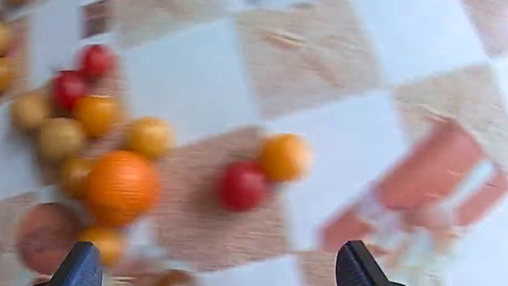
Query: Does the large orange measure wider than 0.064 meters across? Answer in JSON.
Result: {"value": false}
